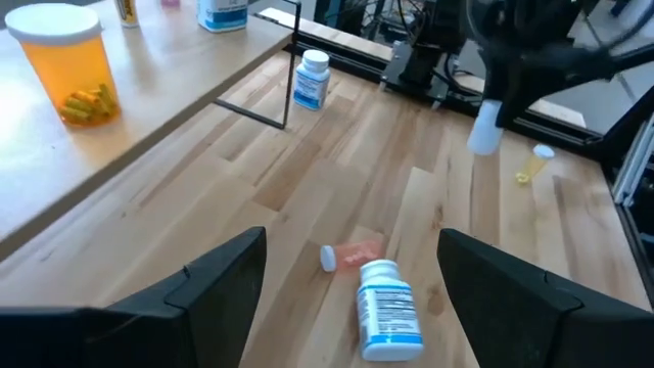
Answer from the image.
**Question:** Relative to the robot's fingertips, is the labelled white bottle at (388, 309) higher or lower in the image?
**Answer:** Lower

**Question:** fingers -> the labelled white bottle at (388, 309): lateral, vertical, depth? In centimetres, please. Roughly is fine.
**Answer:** right 4, down 14, forward 14

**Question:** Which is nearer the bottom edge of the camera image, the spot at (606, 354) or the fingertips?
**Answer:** The spot at (606, 354)

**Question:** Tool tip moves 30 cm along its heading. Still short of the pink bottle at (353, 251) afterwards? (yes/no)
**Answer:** No

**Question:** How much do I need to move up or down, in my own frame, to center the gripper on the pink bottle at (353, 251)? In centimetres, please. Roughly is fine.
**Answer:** down 13

